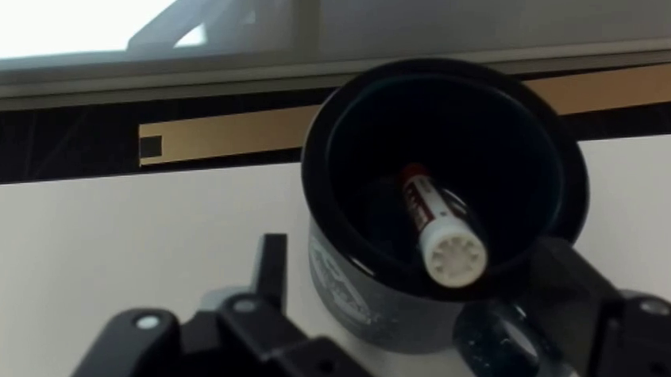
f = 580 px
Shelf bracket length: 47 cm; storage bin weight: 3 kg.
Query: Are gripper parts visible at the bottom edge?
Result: Yes, they are.
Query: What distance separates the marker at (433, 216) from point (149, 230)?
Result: 6 inches
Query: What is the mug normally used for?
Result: It is normally used for holding drinks such as coffee or tea.
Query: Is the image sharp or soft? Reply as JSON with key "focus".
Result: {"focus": "soft"}
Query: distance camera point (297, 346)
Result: 4 inches
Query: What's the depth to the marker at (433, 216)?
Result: 8 inches
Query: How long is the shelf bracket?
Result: The shelf bracket is 47 cm long.
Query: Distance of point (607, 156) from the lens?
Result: 13 inches
